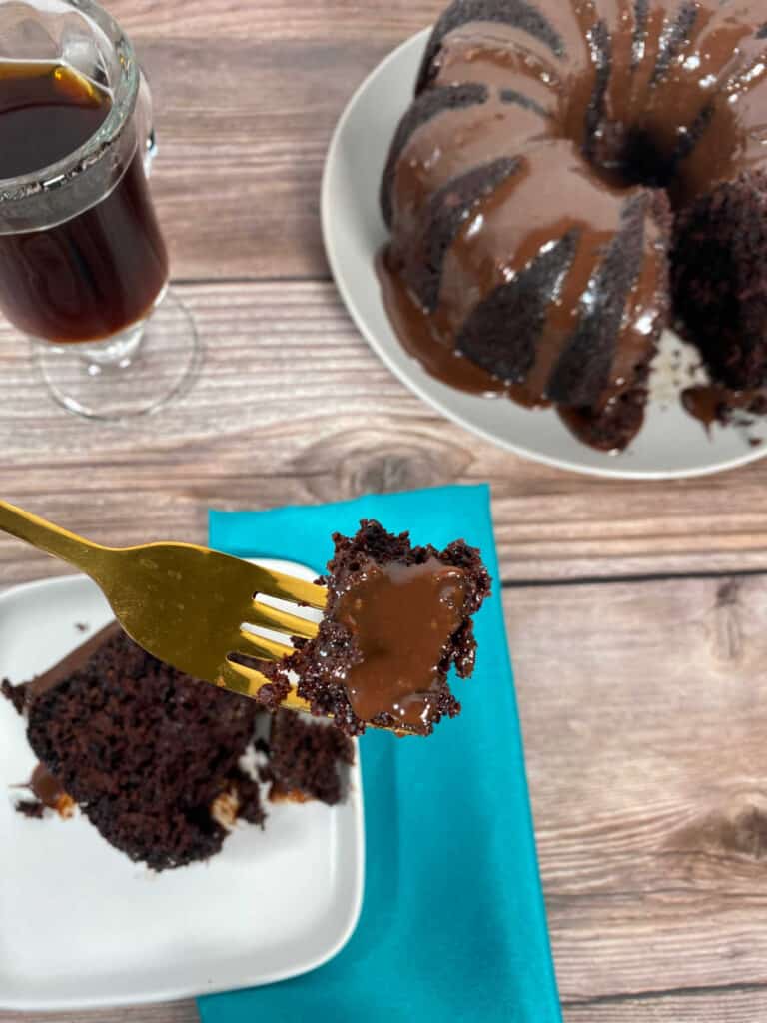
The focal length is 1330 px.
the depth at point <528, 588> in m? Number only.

0.364

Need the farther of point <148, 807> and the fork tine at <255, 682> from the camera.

point <148, 807>

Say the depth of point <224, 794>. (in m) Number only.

0.326

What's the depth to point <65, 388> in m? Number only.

0.378

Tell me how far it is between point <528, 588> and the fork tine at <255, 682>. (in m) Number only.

0.118

